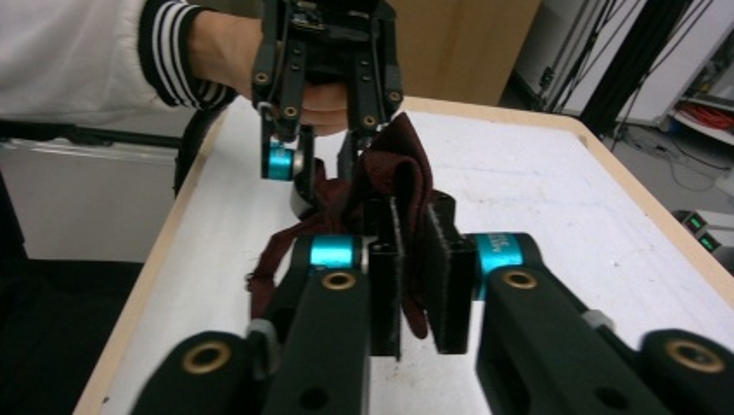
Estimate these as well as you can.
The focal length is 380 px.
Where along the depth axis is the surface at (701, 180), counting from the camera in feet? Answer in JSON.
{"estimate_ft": 6.6}
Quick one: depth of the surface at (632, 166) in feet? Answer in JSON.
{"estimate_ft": 6.6}
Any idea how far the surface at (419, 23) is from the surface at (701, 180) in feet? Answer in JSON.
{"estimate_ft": 5.7}
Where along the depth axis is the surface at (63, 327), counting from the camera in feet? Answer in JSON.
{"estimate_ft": 1.2}
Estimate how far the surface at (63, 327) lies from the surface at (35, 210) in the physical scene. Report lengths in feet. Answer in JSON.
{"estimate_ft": 3.2}
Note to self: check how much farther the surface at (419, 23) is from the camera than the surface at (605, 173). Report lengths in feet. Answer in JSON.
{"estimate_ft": 4.1}
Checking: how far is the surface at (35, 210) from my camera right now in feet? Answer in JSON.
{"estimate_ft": 3.6}
